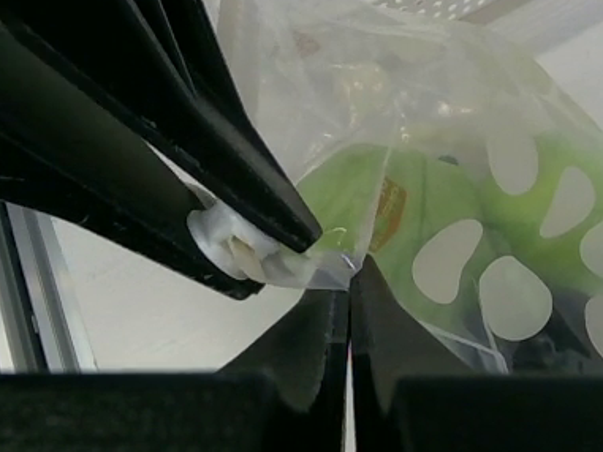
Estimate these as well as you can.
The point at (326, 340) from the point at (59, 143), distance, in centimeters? 5.0 cm
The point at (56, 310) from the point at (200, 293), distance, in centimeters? 9.1 cm
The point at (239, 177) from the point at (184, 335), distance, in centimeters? 27.2 cm
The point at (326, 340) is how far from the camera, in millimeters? 93 mm
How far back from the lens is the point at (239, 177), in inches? 4.1 in
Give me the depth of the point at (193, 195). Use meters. 0.122 m
